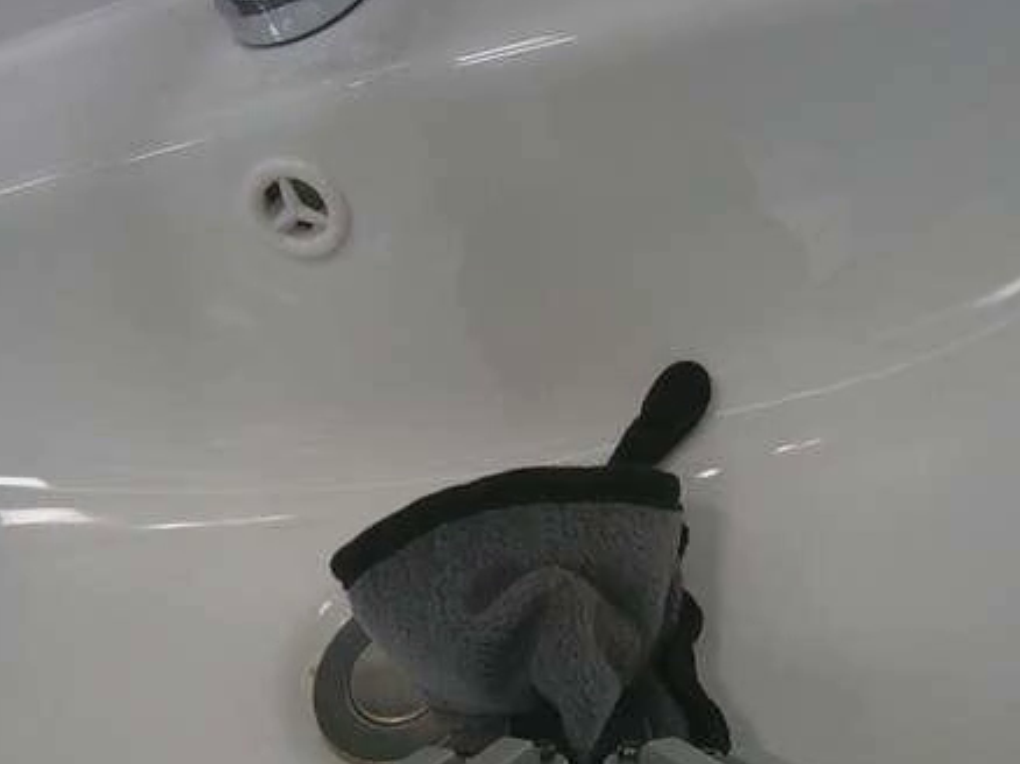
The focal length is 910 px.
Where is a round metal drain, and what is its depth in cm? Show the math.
Pixel: (294, 203)
Edge pixels: (258, 167), (337, 246)
Span in the image = √((337 − 258)² + (246 − 167)²) = 112 px
Physical span ≈ 2.8 cm
Depth = focal length × physical span ÷ span in the image = 910 × 2.8 ÷ 112 = 22.8 cm
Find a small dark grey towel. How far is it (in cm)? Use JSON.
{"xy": [518, 627], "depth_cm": 17.6}
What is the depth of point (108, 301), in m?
0.28
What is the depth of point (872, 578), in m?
0.23
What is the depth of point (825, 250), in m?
0.23
